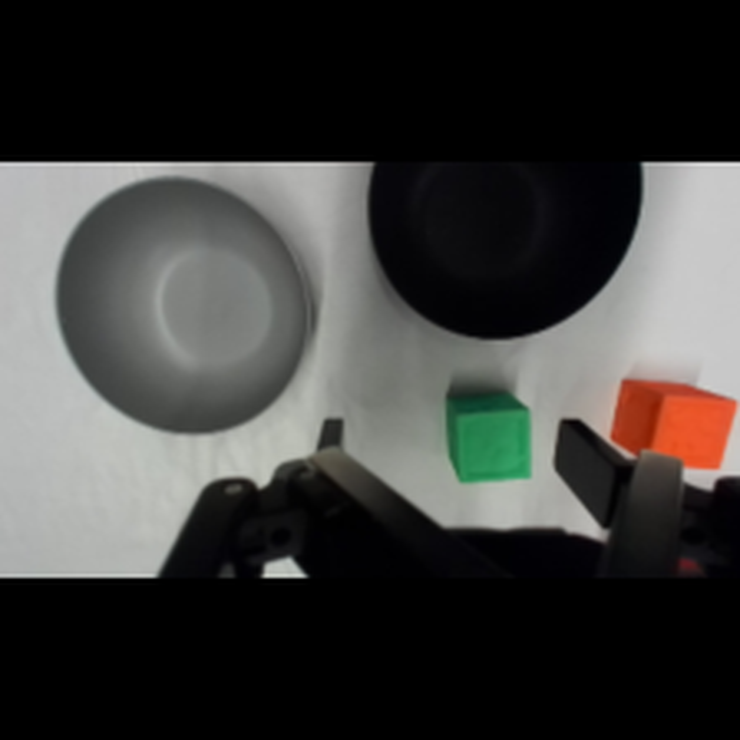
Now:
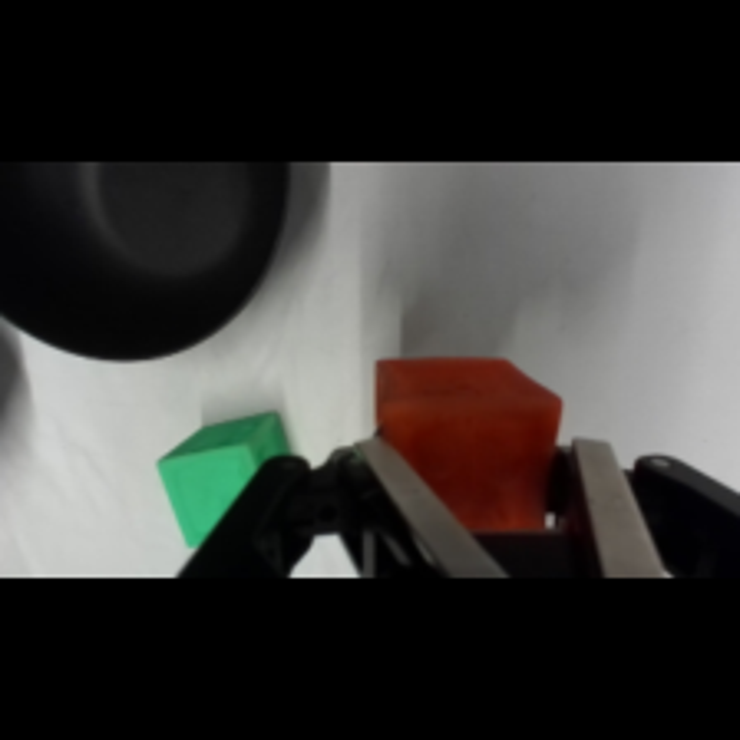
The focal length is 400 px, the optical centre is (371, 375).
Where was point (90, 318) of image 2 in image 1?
[432, 305]
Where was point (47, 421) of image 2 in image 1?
[319, 376]
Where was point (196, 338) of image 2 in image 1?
[528, 331]
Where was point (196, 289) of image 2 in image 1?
[482, 293]
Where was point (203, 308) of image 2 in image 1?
[501, 309]
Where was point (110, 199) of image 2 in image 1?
[430, 217]
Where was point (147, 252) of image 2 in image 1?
[446, 260]
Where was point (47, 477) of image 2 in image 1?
[304, 421]
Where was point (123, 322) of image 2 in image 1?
[450, 310]
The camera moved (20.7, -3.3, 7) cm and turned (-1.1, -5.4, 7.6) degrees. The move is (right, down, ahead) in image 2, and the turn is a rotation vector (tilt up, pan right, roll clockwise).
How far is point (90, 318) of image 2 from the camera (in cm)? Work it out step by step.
Same point in image 1: (432, 305)
Lens distortion: small
With the camera's turn undone = (432, 305) rotated by (1.1, 5.4, -7.6) degrees = (461, 286)
Parallax in x = 461 - 90 = 371 px
Pixels from centre = 461 - 371 = 90 px
Depth = (focal length × move right - pixels from centre × move ahead) / parallax = (400 × 20.7 - 90 × 7) / 371 = (8280 - 630) / 371 = 7650 / 371 = 20.6 cm
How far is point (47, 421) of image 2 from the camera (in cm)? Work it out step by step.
Same point in image 1: (319, 376)
Lens distortion: small
With the camera's turn undone = (319, 376) rotated by (1.1, 5.4, -7.6) degrees = (357, 373)
Parallax in x = 357 - 47 = 310 px
Pixels from centre = 357 - 371 = -14 px
Depth = (focal length × move right - pixels from centre × move ahead) / parallax = (400 × 20.7 - (-14) × 7) / 310 = (8280 - (-98)) / 310 = 8378 / 310 = 27.0 cm
